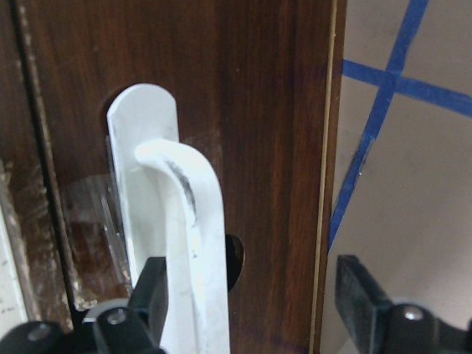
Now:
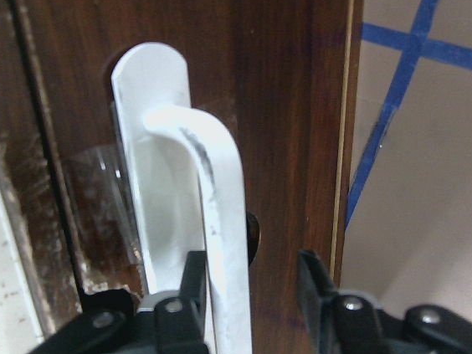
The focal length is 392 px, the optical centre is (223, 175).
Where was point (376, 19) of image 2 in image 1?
[355, 57]
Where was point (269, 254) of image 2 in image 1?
[252, 275]
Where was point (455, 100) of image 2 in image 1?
[427, 134]
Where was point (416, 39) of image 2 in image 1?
[391, 77]
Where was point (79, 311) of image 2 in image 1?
[69, 327]
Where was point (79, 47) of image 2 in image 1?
[78, 88]
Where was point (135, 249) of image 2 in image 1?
[124, 269]
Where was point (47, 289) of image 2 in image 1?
[41, 306]
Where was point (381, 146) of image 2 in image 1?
[360, 173]
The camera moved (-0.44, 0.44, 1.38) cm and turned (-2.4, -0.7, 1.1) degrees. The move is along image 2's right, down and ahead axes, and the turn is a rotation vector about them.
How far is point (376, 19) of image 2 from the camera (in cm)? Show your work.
In image 1: (355, 57)
Lens distortion: small
Corrected for the turn = (355, 57) rotated by (2.4, 0.7, -1.1) degrees = (360, 36)
Shift in y = 36 − 19 = 17 px
Pixels from centre = 36 − 175 = -139 px
Depth = (focal length × move down − pixels from centre × move ahead) / shift = (392 × 0.44 − (-139) × 1.38) / 17 = (172.48 − (-191.82)) / 17 = 364.3 / 17 = 21.4 cm
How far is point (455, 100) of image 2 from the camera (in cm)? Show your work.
In image 1: (427, 134)
Lens distortion: small
Corrected for the turn = (427, 134) rotated by (2.4, 0.7, -1.1) degrees = (433, 113)
Shift in x = 433 − 455 = -22 px
Pixels from centre = 433 − 223 = 210 px
Depth = (focal length × move right − pixels from centre × move ahead) / shift = (392 × (-0.44) − 210 × 1.38) / (-22) = (-172.48 − 289.8) / (-22) = -462.28 / (-22) = 21.0 cm
